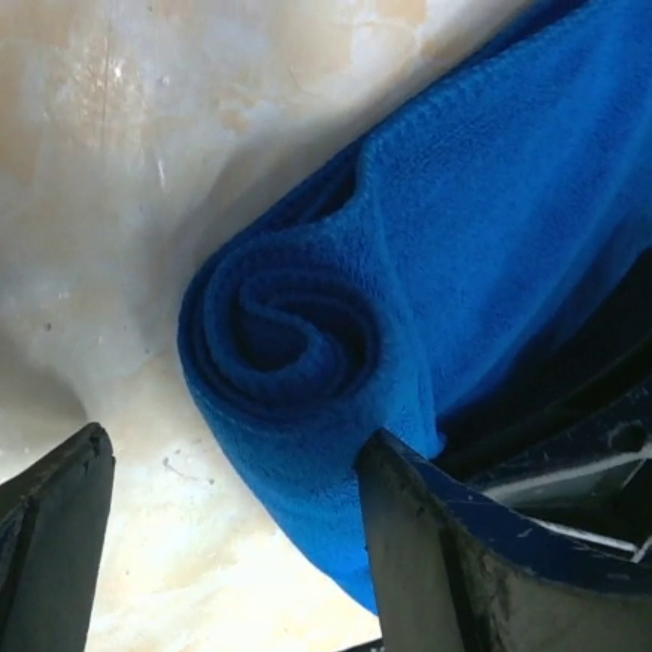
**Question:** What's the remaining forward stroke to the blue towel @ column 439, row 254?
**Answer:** 5.3 centimetres.

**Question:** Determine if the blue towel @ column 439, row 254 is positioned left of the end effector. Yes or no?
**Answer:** No.

